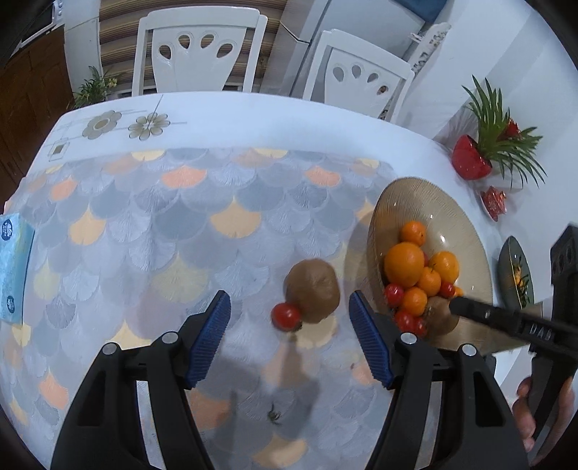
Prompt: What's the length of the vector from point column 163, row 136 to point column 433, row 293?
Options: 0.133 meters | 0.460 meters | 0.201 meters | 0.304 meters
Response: 0.460 meters

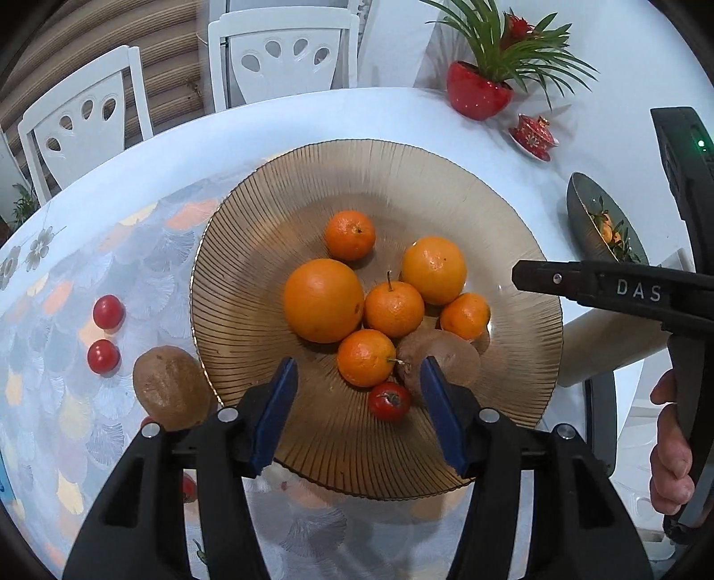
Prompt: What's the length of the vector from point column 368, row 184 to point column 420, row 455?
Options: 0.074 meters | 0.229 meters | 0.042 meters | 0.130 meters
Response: 0.229 meters

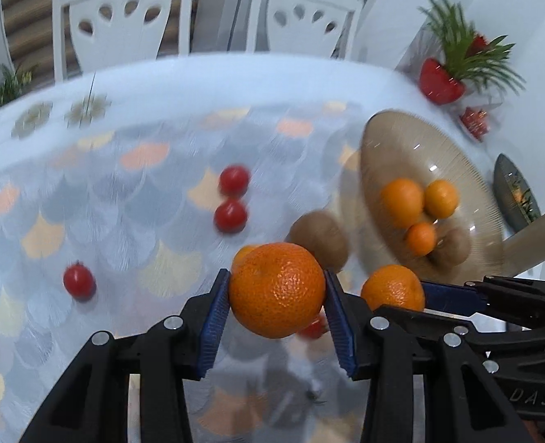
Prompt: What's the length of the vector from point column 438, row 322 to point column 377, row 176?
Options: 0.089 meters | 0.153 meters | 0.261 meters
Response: 0.261 meters

